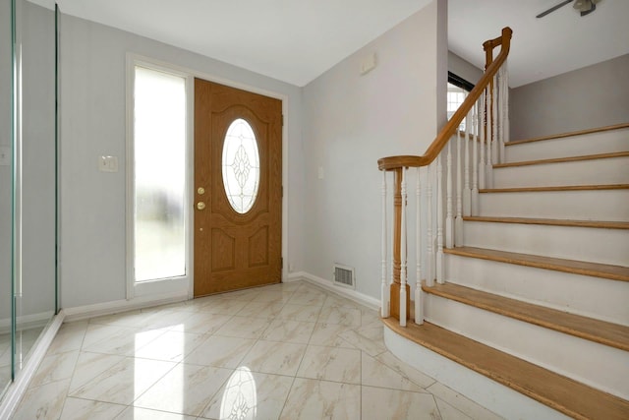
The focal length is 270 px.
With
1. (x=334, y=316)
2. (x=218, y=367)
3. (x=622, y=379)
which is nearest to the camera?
(x=622, y=379)

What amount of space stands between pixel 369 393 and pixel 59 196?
247 cm

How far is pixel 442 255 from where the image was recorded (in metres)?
1.69

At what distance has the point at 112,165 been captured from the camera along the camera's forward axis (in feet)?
7.25

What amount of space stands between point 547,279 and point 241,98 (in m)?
2.87

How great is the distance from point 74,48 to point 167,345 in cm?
230

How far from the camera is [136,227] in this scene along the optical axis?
2.34 meters

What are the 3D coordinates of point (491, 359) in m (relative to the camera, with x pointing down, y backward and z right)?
(0.67, -1.22, 0.80)

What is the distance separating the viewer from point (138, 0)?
1.96 meters

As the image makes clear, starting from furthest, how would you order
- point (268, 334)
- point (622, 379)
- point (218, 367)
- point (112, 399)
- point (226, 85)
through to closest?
point (226, 85)
point (268, 334)
point (218, 367)
point (112, 399)
point (622, 379)

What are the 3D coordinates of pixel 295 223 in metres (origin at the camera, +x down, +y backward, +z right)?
(0.16, -3.26, -0.23)

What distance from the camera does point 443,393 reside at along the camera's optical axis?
49.8 inches

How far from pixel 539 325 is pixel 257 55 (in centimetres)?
293

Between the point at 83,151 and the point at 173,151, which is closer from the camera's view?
the point at 83,151

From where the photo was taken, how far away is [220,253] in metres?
2.75

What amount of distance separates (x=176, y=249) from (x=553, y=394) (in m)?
2.67

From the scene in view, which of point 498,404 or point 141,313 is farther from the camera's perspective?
point 141,313

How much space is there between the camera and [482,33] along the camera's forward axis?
2.77 metres

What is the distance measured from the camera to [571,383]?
107 cm

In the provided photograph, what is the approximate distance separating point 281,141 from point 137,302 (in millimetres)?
2115

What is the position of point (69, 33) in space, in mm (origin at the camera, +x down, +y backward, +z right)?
(-1328, -2062, -1851)

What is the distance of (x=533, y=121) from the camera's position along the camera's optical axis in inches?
159
